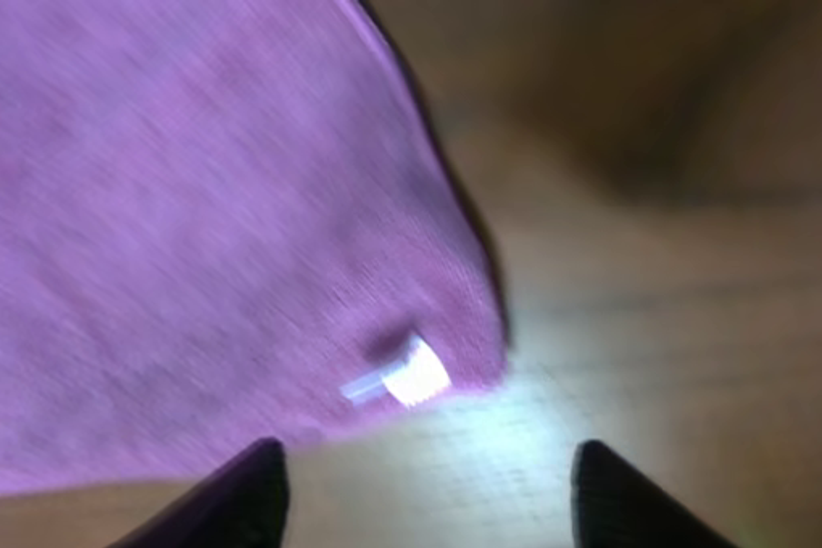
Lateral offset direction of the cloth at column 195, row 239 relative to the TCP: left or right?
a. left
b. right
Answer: a
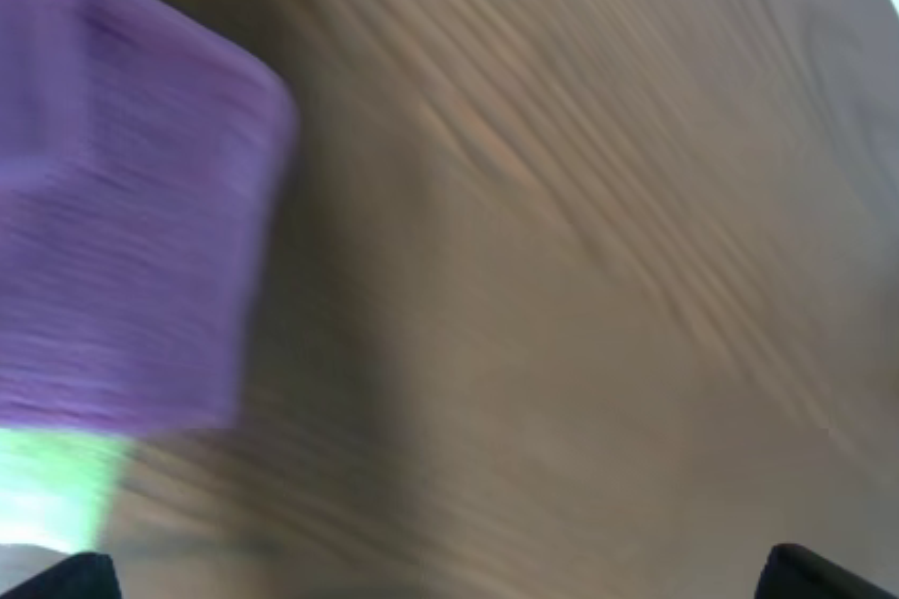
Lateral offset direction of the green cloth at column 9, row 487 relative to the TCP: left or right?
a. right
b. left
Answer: b
